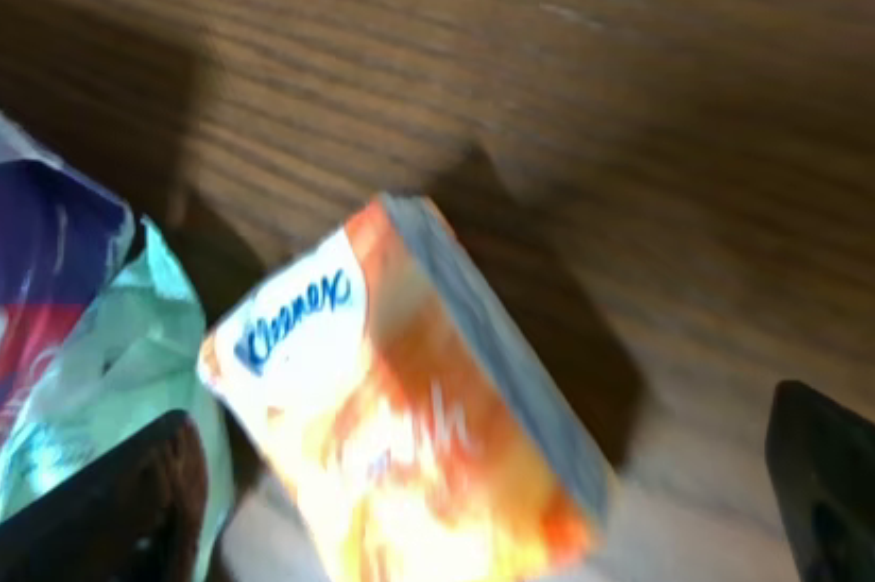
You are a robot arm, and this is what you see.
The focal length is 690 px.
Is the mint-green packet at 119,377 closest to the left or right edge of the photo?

left

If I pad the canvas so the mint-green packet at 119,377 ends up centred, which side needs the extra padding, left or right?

left

